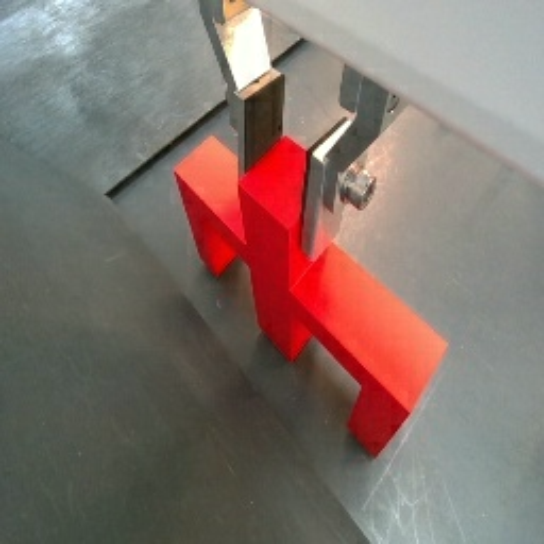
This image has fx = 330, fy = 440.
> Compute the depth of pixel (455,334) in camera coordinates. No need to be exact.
It's about 22 centimetres away.
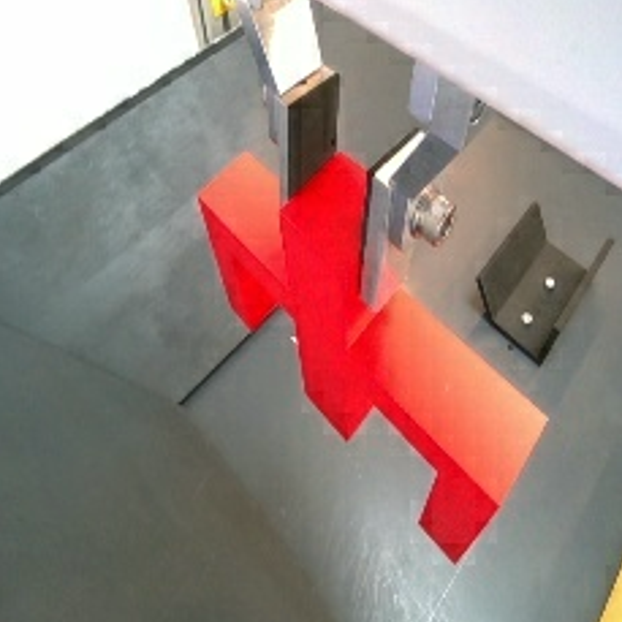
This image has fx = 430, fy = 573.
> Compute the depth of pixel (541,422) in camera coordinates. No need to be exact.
It's about 15 centimetres away.
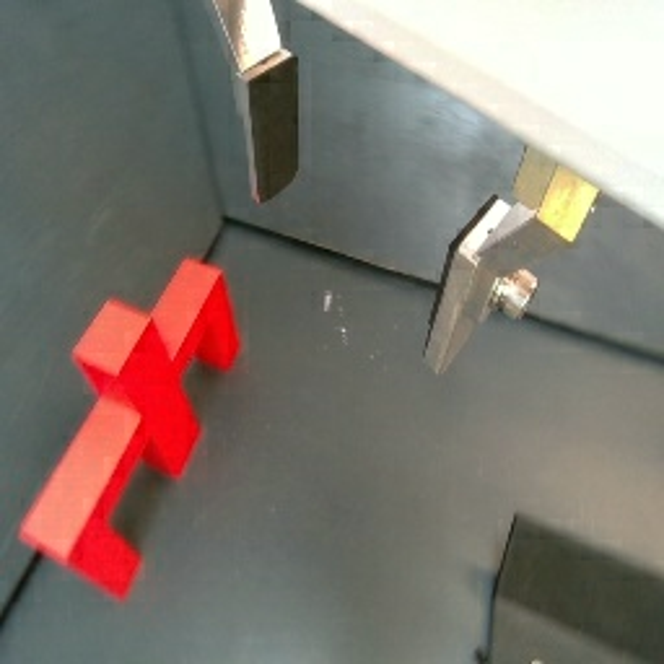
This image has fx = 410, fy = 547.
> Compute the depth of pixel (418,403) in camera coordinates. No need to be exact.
It's about 31 centimetres away.
